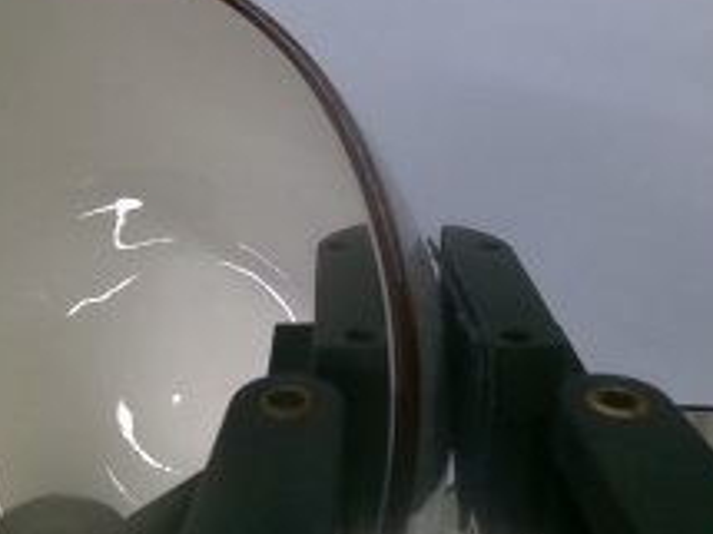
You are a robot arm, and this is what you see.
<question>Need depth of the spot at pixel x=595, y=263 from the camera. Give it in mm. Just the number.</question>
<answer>249</answer>
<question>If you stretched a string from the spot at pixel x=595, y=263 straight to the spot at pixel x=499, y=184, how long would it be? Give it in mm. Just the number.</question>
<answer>48</answer>
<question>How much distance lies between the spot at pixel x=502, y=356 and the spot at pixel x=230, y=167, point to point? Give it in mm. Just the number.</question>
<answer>59</answer>
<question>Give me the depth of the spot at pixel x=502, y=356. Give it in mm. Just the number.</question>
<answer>75</answer>
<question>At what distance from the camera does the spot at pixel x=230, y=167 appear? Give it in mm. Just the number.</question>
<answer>116</answer>
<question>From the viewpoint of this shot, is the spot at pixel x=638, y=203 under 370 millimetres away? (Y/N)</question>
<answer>Y</answer>
